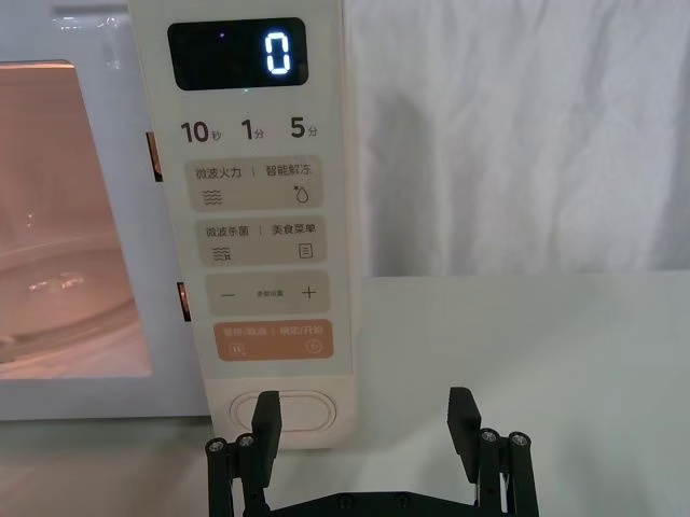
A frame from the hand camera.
**Question:** Give the depth of the spot at pixel (91, 374) relative to the camera. I need it in cm. Digits only.
**Answer:** 25.8

**Question:** What is the depth value of the spot at pixel (496, 161)? I need it in cm. Digits only.
**Answer:** 51.7

**Question:** Which of the spot at pixel (621, 329) or the spot at pixel (449, 151) is the shorter distance from the camera?
**Answer:** spot at pixel (621, 329)

**Question:** How far away does the spot at pixel (191, 166) sit from the point where this was shot? I need it in cm. Digits only.
**Answer:** 18.1

**Question:** What's the camera depth reading for the spot at pixel (493, 281)? I need it in cm. Digits only.
**Answer:** 46.7

**Question:** Report the point-to-point distance between the spot at pixel (91, 374) and the spot at pixel (496, 161). I need it in cm. Digits only.
**Answer:** 46.9

**Question:** what depth is the spot at pixel (508, 281) at
I need it in cm. Digits only.
**Answer:** 46.6

**Question:** how far between the spot at pixel (191, 166) and the spot at pixel (508, 281)
I need it in cm. Digits only.
**Answer:** 38.1

